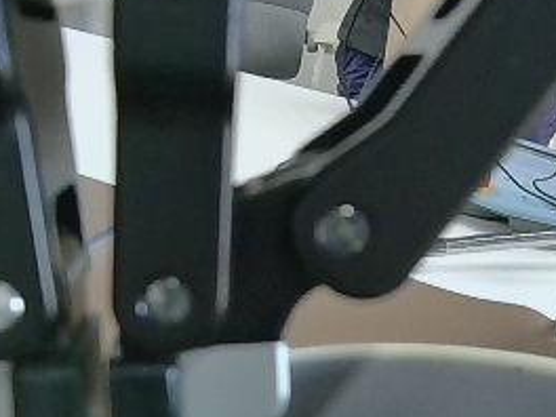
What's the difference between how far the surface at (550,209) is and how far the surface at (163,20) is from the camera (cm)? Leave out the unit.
101.1
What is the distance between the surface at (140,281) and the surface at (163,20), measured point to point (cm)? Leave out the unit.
2.8
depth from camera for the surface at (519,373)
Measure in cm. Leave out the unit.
15.4
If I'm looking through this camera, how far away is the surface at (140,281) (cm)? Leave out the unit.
10.6
